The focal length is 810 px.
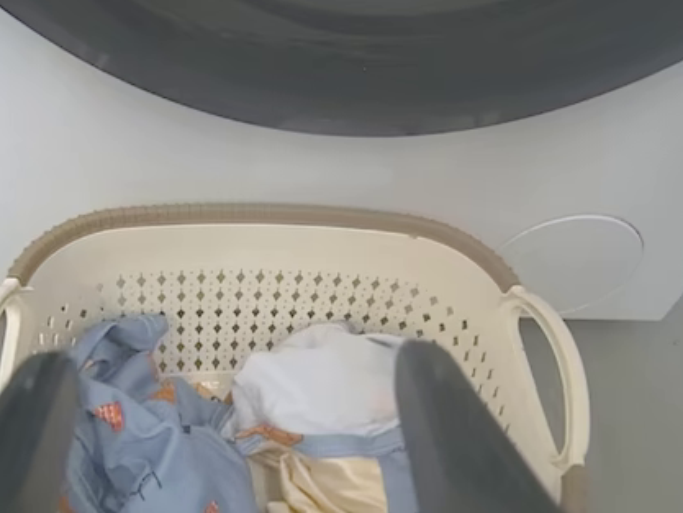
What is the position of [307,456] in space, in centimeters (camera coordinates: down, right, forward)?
(11.1, -2.1, 45.7)

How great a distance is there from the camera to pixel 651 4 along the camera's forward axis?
1.195 feet

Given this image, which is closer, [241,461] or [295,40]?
[295,40]

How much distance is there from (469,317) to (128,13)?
265mm

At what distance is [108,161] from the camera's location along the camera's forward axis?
1.446ft

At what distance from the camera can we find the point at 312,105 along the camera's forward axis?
0.383m

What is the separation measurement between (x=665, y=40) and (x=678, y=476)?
315 millimetres

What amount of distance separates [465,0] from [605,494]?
0.341 m

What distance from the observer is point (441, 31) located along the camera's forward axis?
36.3 centimetres

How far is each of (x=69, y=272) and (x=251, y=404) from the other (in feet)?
0.426

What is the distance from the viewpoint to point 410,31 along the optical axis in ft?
1.185

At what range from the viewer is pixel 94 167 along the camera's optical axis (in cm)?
44.3

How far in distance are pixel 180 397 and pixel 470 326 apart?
0.176m

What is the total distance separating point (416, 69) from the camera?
374 millimetres

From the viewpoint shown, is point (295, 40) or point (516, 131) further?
point (516, 131)

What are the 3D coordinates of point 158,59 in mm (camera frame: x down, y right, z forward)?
(-88, -83, 355)

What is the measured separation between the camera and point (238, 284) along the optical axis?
1.646 feet

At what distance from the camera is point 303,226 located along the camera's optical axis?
0.482m

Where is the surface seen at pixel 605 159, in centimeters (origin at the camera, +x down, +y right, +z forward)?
(-5.6, 15.1, 48.7)

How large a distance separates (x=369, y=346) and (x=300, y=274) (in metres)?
0.061
